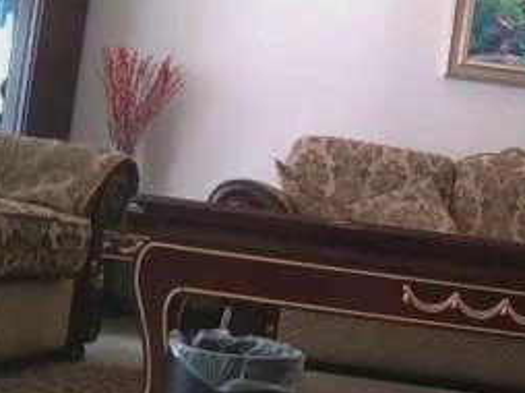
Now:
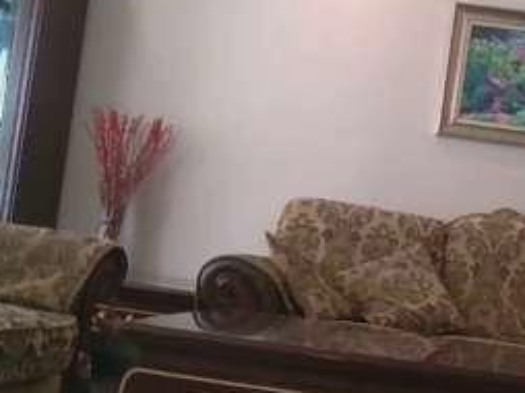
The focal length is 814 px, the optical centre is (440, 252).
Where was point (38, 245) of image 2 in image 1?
[50, 152]
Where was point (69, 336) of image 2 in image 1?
[83, 235]
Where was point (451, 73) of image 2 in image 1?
[459, 15]
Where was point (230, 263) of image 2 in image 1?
[242, 187]
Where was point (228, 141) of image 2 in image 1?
[236, 83]
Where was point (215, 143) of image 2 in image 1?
[224, 85]
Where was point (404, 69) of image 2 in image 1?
[412, 10]
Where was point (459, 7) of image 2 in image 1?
out of view
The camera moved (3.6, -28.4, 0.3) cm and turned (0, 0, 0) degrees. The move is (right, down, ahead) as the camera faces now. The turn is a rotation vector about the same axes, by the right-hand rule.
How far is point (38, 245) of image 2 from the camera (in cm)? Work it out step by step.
Same point in image 1: (50, 152)
Lens distortion: small
Without the rotation = (50, 152) rotated by (0, 0, 0) degrees = (50, 152)
Parallax in y = 152 − 245 = -93 px
Pixels from centre = 152 − 252 = -100 px
Depth = (focal length × move down − pixels from centre × move ahead) / parallax = (814 × (-28.4) − (-100) × 0.3) / (-93) = (-23117.6 − (-30)) / (-93) = -23087.6 / (-93) = 248.3 cm
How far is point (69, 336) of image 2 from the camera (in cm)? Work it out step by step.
Same point in image 1: (83, 235)
Lens distortion: small
Without the rotation = (83, 235) rotated by (0, 0, 0) degrees = (83, 235)
Parallax in y = 235 − 336 = -101 px
Pixels from centre = 235 − 252 = -17 px
Depth = (focal length × move down − pixels from centre × move ahead) / parallax = (814 × (-28.4) − (-17) × 0.3) / (-101) = (-23117.6 − (-5.1)) / (-101) = -23112.5 / (-101) = 228.8 cm
